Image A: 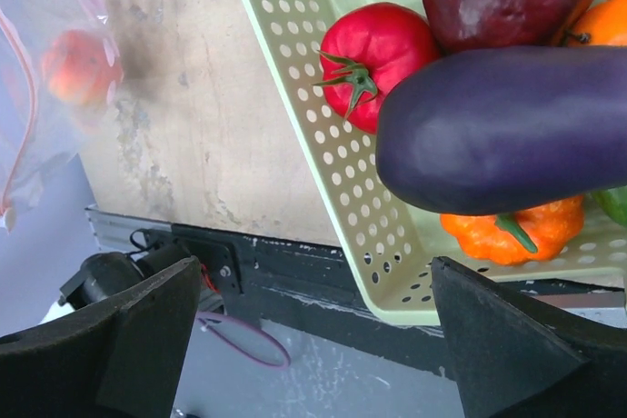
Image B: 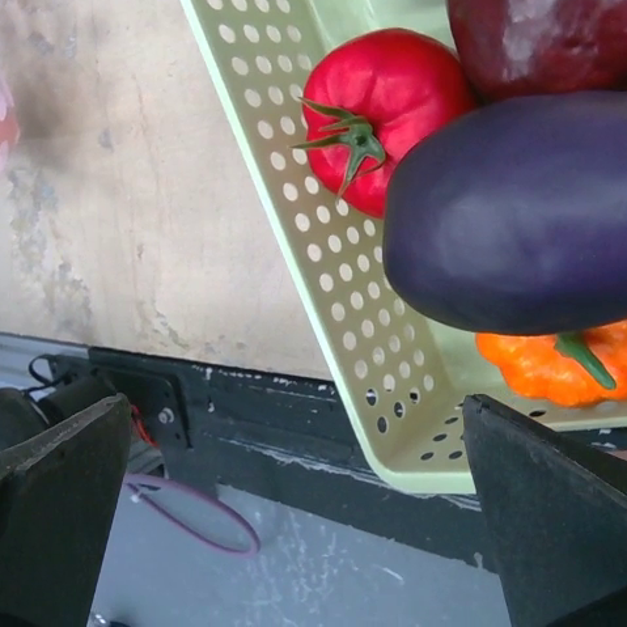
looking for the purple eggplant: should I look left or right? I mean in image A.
right
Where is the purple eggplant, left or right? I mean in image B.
right
